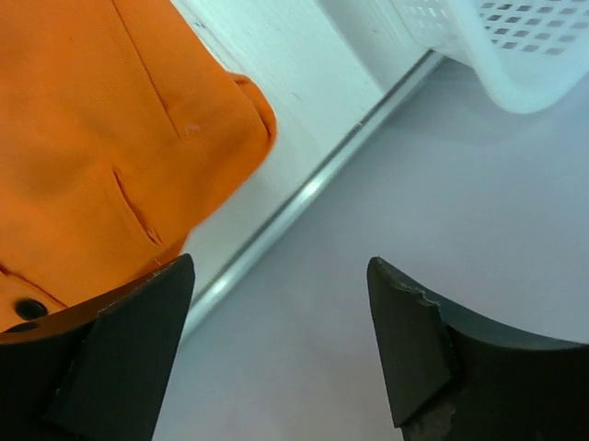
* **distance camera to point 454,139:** 26.4 cm.
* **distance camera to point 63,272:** 22.9 cm.
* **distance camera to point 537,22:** 22.7 cm.
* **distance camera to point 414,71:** 28.9 cm.
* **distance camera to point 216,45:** 22.9 cm.
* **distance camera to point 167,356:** 12.3 cm.
